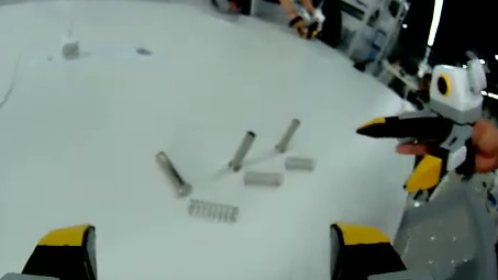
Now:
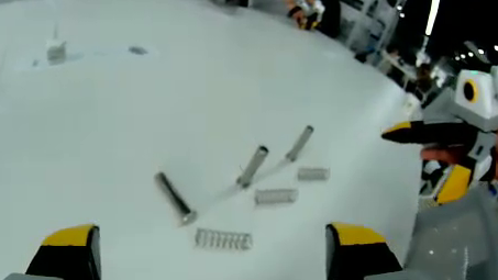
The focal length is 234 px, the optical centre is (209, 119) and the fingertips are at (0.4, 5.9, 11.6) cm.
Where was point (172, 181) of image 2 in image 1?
[171, 159]
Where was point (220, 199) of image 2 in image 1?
[214, 179]
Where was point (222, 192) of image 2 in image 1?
[216, 173]
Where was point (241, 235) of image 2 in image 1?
[230, 208]
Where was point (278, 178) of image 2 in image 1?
[267, 164]
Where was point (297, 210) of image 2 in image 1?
[283, 192]
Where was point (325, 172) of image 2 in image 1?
[312, 162]
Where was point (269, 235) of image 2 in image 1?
[256, 211]
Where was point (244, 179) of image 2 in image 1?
[235, 162]
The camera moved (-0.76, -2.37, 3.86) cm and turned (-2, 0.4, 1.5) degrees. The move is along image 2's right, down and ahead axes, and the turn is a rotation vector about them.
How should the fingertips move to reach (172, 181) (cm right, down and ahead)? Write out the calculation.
Same point in image 1: (171, 159)
Lens distortion: small
Without the rotation = (171, 159) rotated by (2, -0.4, -1.5) degrees = (170, 152)
Parallax in y = 152 - 181 = -29 px
Pixels from centre = 152 - 119 = 33 px
Depth = (focal length * move down - pixels from centre * move ahead) / parallax = (234 * (-2.37) - 33 * 3.86) / (-29) = (-554.58 - 127.38) / (-29) = -681.96 / (-29) = 23.5 cm
Right of the camera ~ -3.8 cm
Down from the camera ~ 6.4 cm
Offset = (right, down, depth) - fingertips = (-3.8, 6.4, 23.5) - (0.4, 5.9, 11.6) = (-4.2, 0.5, 11.9) cm
Between the fingers? no
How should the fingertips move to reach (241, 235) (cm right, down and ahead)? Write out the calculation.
Same point in image 1: (230, 208)
Lens distortion: too large to triangulate
Depth ~ 20.4 cm
Right of the camera ~ 3.1 cm
Down from the camera ~ 11.2 cm
Offset = (right, down, depth) - fingertips = (3.1, 11.2, 20.4) - (0.4, 5.9, 11.6) = (2.7, 5.3, 8.8) cm
Between the fingers? no
